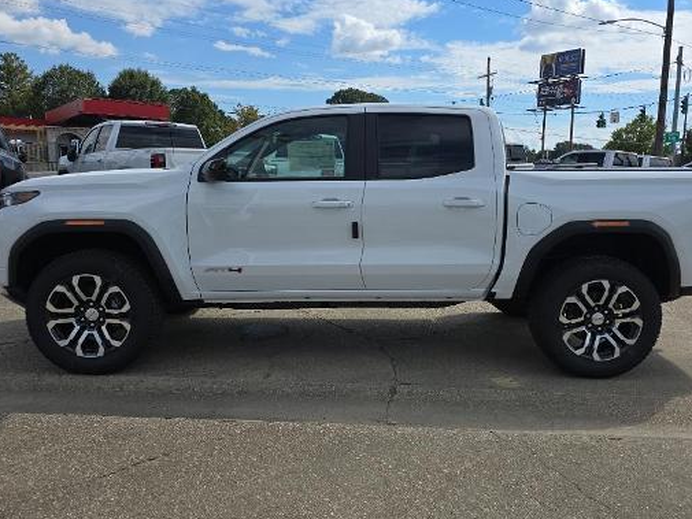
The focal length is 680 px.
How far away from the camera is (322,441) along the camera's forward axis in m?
3.74

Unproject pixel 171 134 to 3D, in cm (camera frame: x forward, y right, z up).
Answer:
(1332, -337, 242)

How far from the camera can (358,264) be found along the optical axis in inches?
188

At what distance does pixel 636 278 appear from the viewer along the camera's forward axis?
4.67 metres

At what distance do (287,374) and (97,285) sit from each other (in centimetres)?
146

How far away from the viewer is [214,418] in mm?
4118

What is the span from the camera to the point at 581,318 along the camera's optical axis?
4771 millimetres

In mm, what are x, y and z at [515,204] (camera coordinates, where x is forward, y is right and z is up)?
(4695, 1180, 381)

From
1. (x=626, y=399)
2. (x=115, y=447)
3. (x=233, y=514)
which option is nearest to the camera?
(x=233, y=514)

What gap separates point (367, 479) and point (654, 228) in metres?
2.73

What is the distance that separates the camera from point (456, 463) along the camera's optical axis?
348 cm

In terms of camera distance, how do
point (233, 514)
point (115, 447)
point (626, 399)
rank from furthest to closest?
point (626, 399) → point (115, 447) → point (233, 514)

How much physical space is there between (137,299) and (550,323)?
9.46 feet

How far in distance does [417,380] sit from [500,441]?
3.68 feet

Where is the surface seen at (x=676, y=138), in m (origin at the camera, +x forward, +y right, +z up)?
(37.74, 18.57, 6.78)

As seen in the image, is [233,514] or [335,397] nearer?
[233,514]

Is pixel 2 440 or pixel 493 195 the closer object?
pixel 2 440

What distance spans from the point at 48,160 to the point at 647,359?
154ft

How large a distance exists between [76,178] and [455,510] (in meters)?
3.47

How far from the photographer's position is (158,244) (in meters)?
4.78

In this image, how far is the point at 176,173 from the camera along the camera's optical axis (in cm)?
486

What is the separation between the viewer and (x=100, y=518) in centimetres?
300

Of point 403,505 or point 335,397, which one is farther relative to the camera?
point 335,397
